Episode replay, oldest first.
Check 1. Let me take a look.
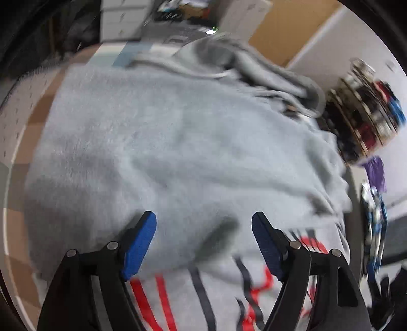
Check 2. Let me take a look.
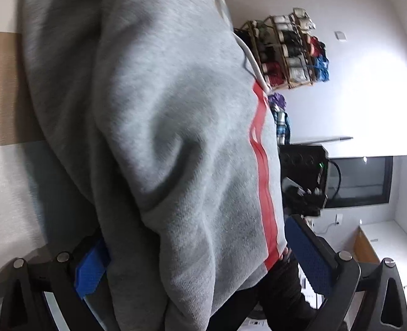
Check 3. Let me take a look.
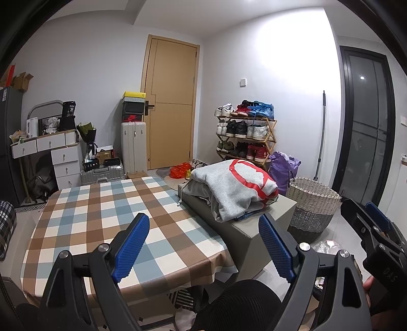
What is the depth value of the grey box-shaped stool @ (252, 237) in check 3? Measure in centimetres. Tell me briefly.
The depth is 27.8 centimeters.
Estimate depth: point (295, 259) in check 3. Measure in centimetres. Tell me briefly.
I'd estimate 6.1 centimeters.
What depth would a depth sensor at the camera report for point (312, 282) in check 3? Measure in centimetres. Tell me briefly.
Somewhere near 4.3 centimeters.
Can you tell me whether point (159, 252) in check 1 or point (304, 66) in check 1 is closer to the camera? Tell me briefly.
Point (159, 252) in check 1, it seems.
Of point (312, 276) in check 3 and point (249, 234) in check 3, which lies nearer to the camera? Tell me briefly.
Point (312, 276) in check 3.
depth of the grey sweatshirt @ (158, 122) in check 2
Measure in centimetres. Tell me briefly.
7.7 centimeters from the camera.
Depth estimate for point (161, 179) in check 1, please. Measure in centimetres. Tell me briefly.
12.4 centimeters.
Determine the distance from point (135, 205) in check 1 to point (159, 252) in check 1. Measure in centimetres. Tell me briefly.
The distance is about 3.9 centimeters.
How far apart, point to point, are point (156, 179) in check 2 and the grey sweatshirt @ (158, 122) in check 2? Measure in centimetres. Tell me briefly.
I'd say 2.4 centimeters.
